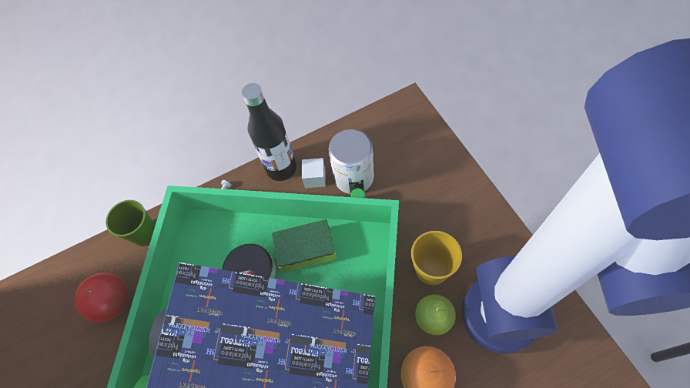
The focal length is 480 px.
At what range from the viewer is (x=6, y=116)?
2090 mm

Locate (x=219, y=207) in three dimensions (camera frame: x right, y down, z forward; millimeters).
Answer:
(-226, 24, 874)

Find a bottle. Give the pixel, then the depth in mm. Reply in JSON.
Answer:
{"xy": [268, 135], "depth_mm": 782}

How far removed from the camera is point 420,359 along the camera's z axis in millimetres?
689

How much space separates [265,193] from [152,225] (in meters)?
0.21

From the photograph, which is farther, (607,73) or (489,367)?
(489,367)

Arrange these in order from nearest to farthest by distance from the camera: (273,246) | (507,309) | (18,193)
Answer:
(507,309)
(273,246)
(18,193)

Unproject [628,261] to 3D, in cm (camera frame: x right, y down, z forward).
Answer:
(24.9, 5.9, 42.5)

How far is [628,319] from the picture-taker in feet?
5.05

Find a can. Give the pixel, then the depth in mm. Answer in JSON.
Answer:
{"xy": [352, 160], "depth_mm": 793}

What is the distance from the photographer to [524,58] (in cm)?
202.8

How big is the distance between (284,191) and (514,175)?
1.16 metres

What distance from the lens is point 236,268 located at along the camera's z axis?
801 mm

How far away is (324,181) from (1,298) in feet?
1.98

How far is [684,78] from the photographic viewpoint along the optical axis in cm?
28.6

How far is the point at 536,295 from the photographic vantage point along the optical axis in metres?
0.54

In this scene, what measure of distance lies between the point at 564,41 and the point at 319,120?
1.10m

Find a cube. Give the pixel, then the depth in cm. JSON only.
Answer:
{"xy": [313, 172], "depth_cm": 87.0}

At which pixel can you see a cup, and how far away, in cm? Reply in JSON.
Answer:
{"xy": [436, 256], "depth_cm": 82.1}

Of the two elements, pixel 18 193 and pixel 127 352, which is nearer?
pixel 127 352

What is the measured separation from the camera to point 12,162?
1.98 metres
